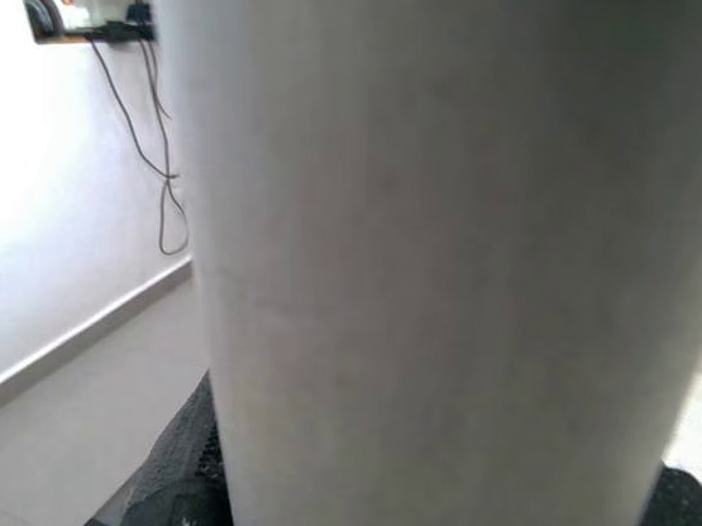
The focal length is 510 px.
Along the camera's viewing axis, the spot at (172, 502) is 6.0 centimetres out.
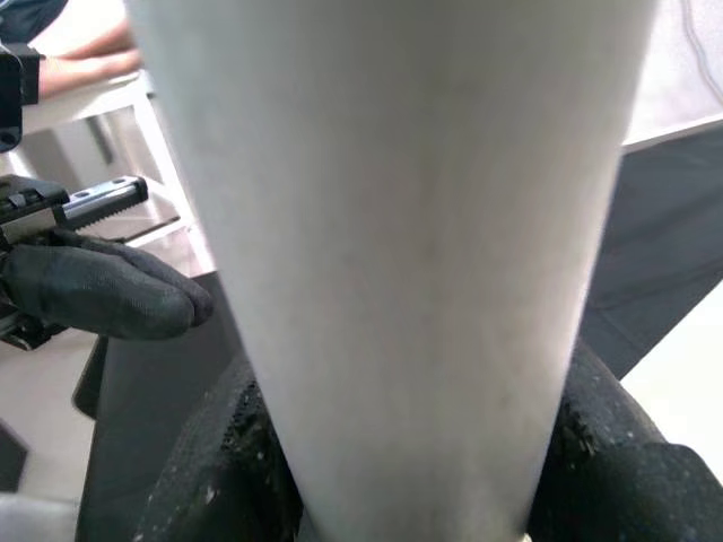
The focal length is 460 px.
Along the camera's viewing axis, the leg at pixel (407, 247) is 4.5 centimetres out.
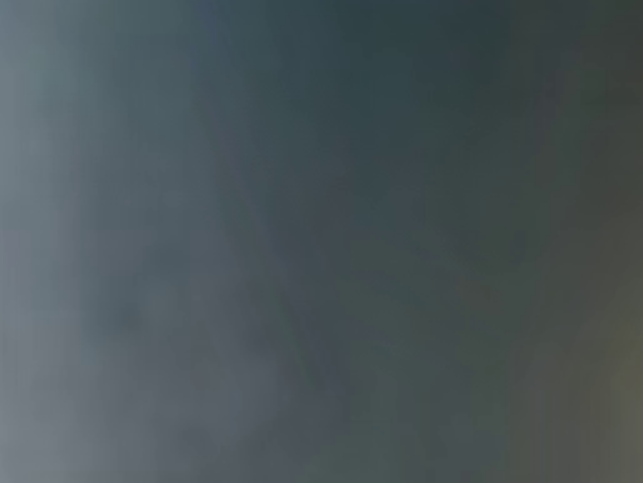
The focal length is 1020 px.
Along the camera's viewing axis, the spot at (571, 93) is 4.6 centimetres out.
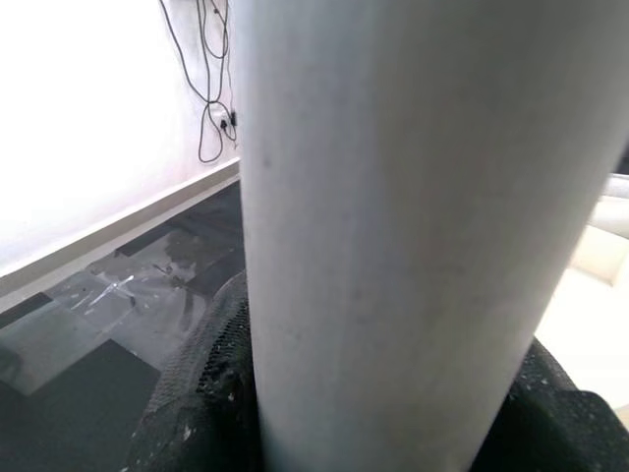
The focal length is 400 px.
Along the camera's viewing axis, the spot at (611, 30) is 3.8 centimetres out.
